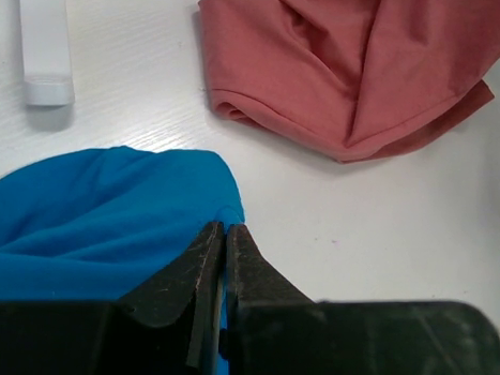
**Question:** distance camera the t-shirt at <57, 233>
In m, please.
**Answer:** 0.225 m

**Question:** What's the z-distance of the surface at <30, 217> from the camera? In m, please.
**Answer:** 0.229 m

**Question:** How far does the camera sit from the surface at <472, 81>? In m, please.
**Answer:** 0.354 m

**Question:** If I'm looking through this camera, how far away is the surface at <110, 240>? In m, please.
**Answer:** 0.230 m

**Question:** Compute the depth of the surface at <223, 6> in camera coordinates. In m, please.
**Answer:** 0.329 m

